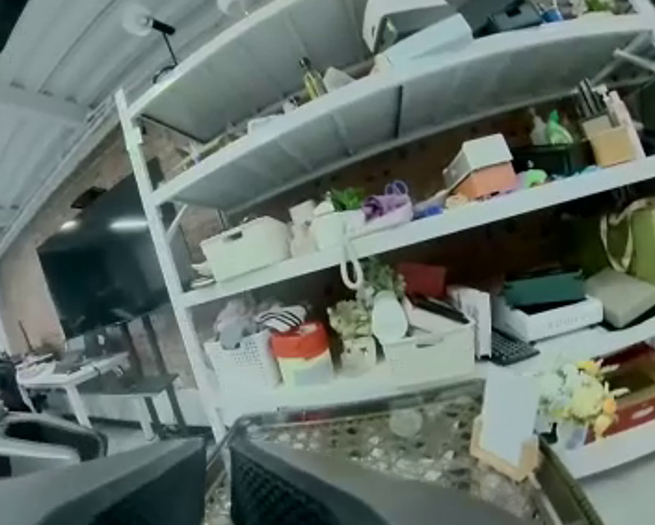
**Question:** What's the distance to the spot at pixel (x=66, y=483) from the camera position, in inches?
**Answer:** 1.4 in

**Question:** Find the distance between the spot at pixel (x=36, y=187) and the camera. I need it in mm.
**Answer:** 1856 mm

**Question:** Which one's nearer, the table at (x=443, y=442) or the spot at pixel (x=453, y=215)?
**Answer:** The table at (x=443, y=442)

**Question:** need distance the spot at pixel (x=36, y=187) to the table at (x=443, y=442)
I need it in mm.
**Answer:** 3597 mm

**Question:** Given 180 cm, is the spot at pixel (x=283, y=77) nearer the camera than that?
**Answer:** Yep

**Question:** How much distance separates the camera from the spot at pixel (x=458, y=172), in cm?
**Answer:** 89.3 cm

